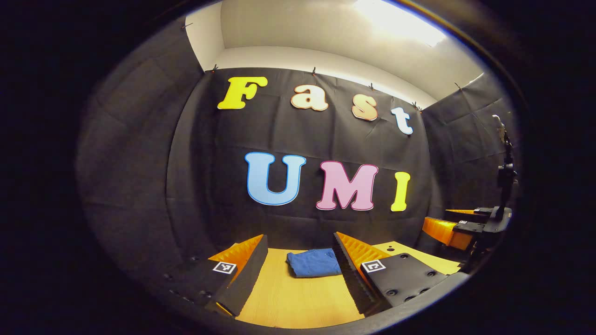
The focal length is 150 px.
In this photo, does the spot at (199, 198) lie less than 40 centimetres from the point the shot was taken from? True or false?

false

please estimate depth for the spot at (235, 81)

72.6 centimetres

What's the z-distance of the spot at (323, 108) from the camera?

74.6 centimetres

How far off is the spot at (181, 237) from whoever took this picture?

59.1 centimetres

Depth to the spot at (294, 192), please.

72.0 centimetres

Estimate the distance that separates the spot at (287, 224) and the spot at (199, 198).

52.1 centimetres

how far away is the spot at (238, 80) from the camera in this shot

72.6 centimetres

